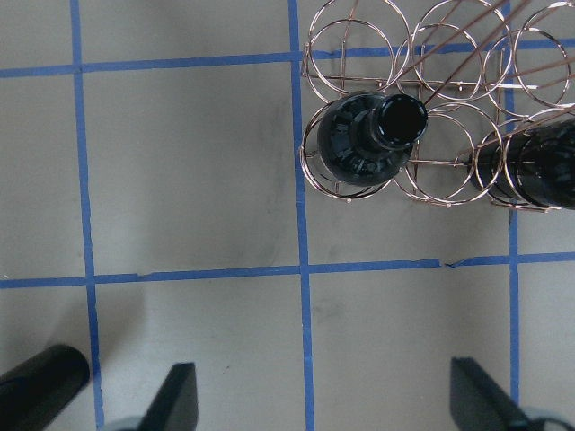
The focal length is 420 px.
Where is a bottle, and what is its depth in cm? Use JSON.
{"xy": [368, 130], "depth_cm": 24.4}
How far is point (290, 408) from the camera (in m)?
0.48
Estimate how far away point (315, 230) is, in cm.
46.8
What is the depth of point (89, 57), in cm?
45.8
